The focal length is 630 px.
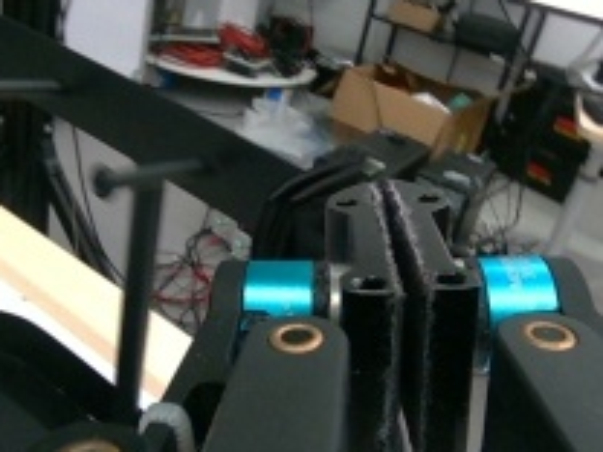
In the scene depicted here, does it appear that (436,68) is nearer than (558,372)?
No

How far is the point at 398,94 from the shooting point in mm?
2451

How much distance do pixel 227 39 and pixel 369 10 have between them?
0.689 metres

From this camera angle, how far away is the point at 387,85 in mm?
2536

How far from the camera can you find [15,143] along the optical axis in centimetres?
144.8

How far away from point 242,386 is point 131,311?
196mm

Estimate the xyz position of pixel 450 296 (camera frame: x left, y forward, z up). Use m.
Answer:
(-0.019, 0.078, -0.009)

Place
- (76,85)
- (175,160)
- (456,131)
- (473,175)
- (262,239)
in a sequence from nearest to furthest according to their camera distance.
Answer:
1. (262,239)
2. (175,160)
3. (76,85)
4. (473,175)
5. (456,131)

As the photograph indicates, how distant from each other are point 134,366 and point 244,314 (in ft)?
0.638

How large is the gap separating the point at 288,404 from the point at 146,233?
179 millimetres

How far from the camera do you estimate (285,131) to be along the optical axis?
8.688 feet

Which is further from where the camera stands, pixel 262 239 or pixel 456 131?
pixel 456 131

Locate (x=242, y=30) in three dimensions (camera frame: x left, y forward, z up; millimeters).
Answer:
(267, 2847, 889)

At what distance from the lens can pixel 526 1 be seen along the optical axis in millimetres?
1400

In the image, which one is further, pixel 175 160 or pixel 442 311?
pixel 175 160

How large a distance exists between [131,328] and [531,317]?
205 mm

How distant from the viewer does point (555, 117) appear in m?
2.542

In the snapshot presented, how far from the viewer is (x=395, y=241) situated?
0.095m

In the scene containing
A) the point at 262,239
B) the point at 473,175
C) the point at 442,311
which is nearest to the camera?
the point at 442,311

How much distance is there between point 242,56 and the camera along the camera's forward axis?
9.187 feet

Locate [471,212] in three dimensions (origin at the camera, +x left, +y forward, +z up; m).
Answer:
(-0.453, 1.671, 0.035)

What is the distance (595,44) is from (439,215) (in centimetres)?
291.9

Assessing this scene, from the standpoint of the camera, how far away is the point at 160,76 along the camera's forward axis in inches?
110.59
